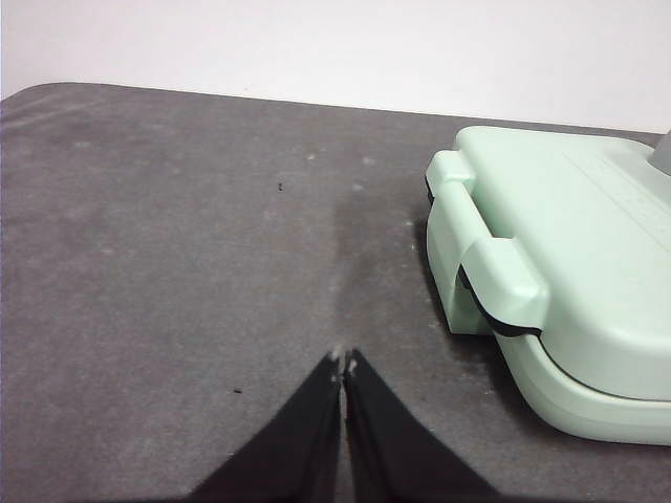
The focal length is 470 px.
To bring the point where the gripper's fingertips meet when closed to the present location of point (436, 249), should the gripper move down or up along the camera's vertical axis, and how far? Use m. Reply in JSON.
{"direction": "up", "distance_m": 0.031}

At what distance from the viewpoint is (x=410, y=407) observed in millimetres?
257

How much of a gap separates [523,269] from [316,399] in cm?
17.0

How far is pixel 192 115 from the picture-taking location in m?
0.599

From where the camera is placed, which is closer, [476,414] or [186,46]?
[476,414]

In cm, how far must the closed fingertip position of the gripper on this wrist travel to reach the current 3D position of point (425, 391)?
15.8

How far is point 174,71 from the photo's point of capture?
2.172 ft

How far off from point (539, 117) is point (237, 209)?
523 millimetres

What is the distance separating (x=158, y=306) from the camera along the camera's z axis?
303 mm

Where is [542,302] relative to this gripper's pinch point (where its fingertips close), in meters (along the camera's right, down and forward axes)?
(0.091, -0.006, 0.097)

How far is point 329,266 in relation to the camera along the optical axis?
0.355 meters

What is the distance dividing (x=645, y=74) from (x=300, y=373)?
27.83 inches

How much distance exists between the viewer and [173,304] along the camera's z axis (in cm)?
30.6

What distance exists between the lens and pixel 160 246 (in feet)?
1.170

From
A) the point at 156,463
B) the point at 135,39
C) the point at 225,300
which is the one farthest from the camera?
the point at 135,39

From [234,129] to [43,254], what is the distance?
291 mm

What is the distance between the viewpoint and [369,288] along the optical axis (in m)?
0.338

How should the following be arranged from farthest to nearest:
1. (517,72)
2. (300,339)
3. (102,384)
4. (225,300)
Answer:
(517,72), (225,300), (300,339), (102,384)

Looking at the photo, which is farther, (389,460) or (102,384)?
(102,384)

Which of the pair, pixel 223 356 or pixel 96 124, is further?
pixel 96 124

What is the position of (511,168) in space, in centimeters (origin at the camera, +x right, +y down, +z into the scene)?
(11.2, -5.6, 31.8)

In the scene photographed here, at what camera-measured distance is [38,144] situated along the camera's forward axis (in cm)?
48.7

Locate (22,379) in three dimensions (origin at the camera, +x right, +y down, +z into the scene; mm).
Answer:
(-166, 67, 248)

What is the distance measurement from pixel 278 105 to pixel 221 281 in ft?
1.338

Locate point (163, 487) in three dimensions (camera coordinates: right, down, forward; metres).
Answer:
(-0.079, 0.103, 0.209)

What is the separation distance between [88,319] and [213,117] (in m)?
0.374

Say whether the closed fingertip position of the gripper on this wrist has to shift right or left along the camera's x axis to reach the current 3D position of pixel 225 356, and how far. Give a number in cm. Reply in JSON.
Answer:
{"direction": "left", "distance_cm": 6.8}
